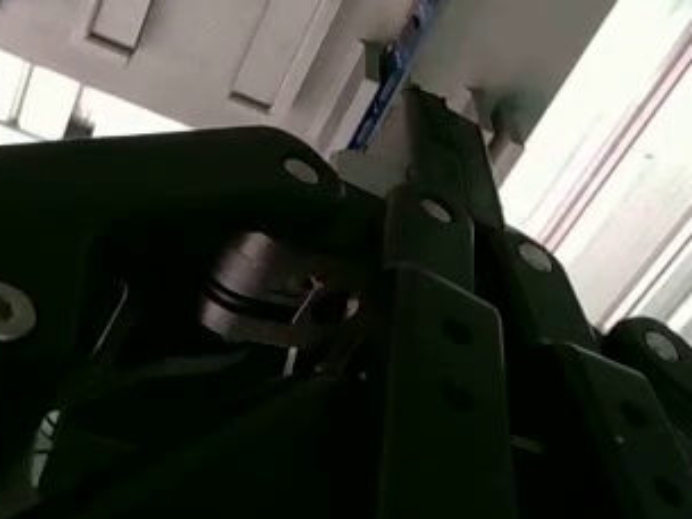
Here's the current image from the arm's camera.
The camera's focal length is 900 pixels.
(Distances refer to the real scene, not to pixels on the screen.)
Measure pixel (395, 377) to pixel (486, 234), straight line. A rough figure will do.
Approx. 47 mm.
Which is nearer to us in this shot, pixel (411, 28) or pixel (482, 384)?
Pixel (482, 384).
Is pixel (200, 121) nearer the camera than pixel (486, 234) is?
No.
